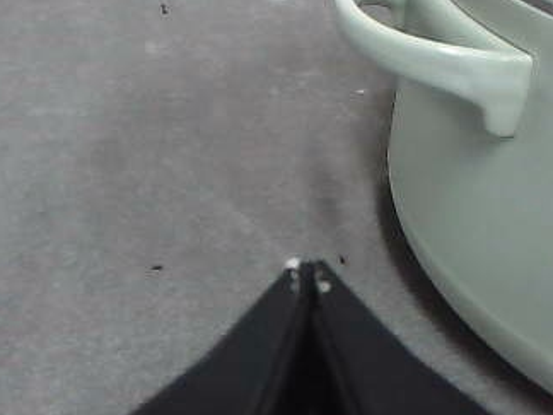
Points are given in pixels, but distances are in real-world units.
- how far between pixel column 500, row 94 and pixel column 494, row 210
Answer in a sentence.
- The actual distance between pixel column 500, row 94 and pixel column 494, row 210 is close to 4.0 cm.
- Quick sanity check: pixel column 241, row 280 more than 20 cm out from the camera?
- yes
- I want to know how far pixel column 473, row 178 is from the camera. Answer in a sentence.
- From the viewpoint of this photo, pixel column 473, row 178 is 22.3 cm away.
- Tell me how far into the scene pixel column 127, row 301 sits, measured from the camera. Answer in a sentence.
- Seen from the camera, pixel column 127, row 301 lies at a depth of 29.4 cm.
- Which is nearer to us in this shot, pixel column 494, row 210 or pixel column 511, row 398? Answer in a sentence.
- In the depth comparison of pixel column 494, row 210 and pixel column 511, row 398, the closer one is pixel column 494, row 210.
